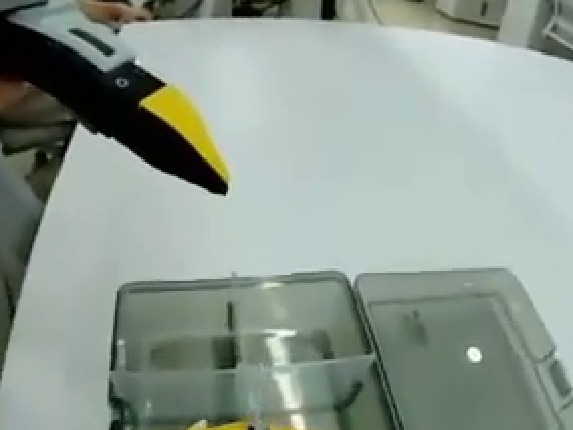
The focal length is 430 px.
Tell me: point column 130, row 65 or point column 281, row 110, which is nearer the camera? Point column 130, row 65.
Is point column 291, row 122 nearer than 30 centimetres to the camera or not? No.
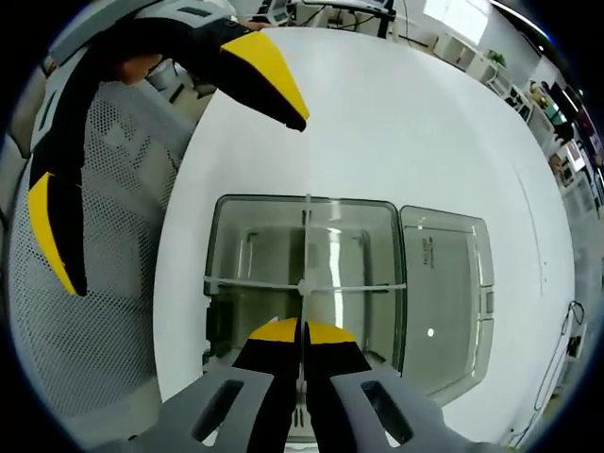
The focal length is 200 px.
Tell me: point column 374, row 226 or point column 458, row 198, which is nearer the camera? Point column 374, row 226.
Is point column 429, row 238 nearer than 7.7 centimetres to the camera or not? No.
